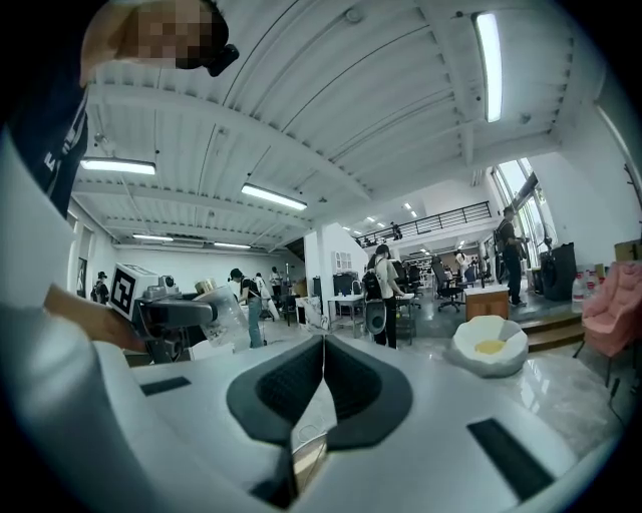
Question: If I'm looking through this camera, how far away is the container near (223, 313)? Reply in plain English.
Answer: Somewhere near 0.17 m.

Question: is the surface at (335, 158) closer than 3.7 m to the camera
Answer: Yes.

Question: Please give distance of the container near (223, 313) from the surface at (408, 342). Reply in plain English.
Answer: Estimated: 2.86 m.

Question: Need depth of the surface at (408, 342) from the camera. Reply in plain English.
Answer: Roughly 2.16 m.

